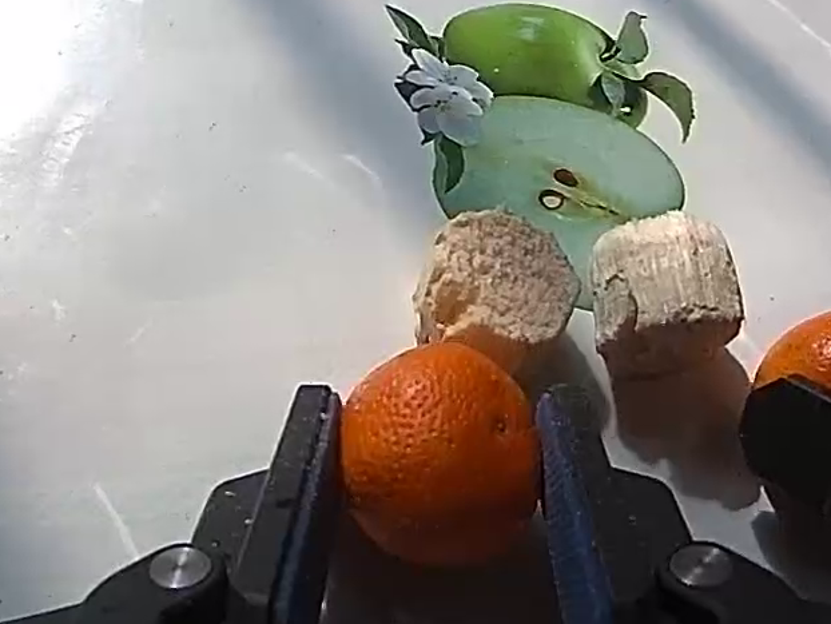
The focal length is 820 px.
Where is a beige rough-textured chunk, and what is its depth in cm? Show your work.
Position in the image: (661, 273)
Opposite edges: (648, 219), (678, 368)
Span in pixels = √((678 - 648)² + (368 - 219)²) = 152 px
Physical span ≈ 2.7 cm
Depth = focal length × physical span / span in pixels = 820 × 2.7 / 152 = 14.6 cm
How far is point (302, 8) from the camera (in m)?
0.190
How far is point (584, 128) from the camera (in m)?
0.187
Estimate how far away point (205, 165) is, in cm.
15.5
